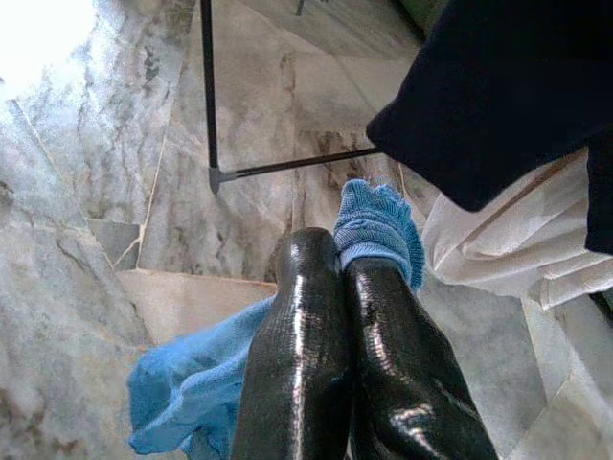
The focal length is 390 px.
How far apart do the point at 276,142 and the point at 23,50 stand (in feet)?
1.960

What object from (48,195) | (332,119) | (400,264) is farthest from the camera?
(332,119)

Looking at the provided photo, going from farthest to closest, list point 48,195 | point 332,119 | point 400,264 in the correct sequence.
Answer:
1. point 332,119
2. point 48,195
3. point 400,264

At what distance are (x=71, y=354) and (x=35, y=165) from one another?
1.255 feet

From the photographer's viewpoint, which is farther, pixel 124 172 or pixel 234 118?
pixel 234 118

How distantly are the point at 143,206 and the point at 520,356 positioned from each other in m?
0.919

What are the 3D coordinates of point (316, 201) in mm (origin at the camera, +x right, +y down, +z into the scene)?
(18, -63, 917)

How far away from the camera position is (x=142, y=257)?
0.736 metres

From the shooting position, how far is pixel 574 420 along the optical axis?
888 millimetres

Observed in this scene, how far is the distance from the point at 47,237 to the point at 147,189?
0.199 m

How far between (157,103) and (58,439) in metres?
0.694

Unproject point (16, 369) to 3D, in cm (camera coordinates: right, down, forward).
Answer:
(-45.7, 22.1, 59.9)

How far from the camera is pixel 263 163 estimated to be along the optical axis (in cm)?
92.0

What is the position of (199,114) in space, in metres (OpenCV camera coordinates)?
(-0.264, -0.274, 0.928)

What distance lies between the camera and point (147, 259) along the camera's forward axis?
0.737 metres

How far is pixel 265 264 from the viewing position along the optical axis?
806 mm

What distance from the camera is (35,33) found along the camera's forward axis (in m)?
0.893

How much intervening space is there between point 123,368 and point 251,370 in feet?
2.262

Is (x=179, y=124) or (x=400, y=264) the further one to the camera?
(x=179, y=124)

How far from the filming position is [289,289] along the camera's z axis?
7.0 centimetres

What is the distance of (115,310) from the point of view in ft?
2.232

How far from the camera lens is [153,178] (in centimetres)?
81.8
